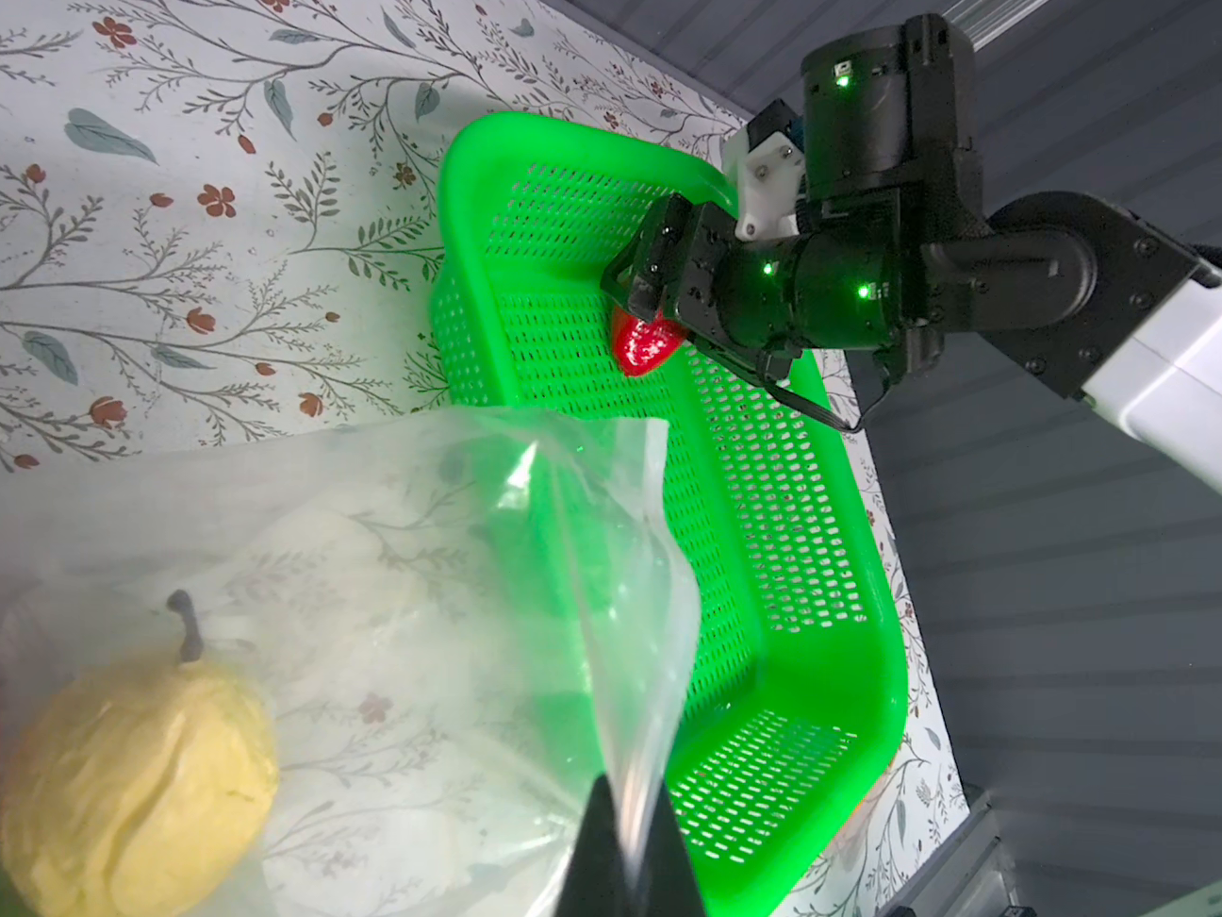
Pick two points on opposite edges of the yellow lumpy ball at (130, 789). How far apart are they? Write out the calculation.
Physical size ~ 6.7 cm
Opposite edges: (40, 717), (231, 869)
Apparent size = sqrt((231 - 40)**2 + (869 - 717)**2) = 244 px
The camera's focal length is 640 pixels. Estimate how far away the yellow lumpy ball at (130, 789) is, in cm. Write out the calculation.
Distance from the camera = focal length * physical size / apparent size = 640 * 6.7 / 244 = 17.6 cm
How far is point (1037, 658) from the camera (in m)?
0.627
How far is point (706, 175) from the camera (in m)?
0.426
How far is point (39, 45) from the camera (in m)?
0.272
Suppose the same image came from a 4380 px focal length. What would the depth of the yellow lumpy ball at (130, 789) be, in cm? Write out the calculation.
Distance from the camera = focal length * physical size / apparent size = 4380 * 6.7 / 244 = 120.3 cm
